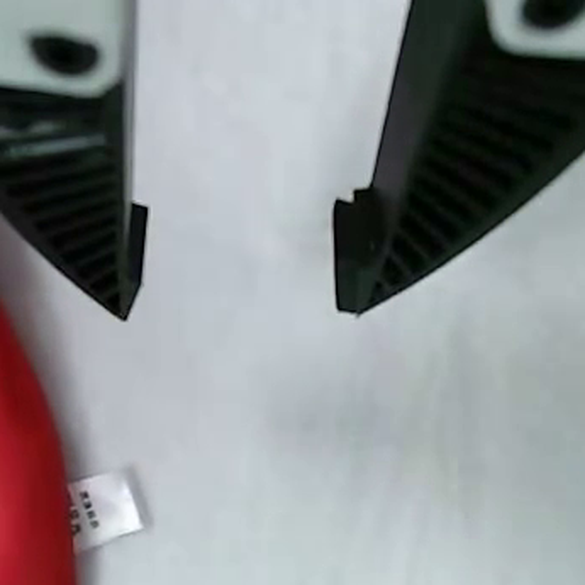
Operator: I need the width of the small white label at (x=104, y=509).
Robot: 1.7cm
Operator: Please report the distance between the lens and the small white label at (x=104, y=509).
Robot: 17.8cm
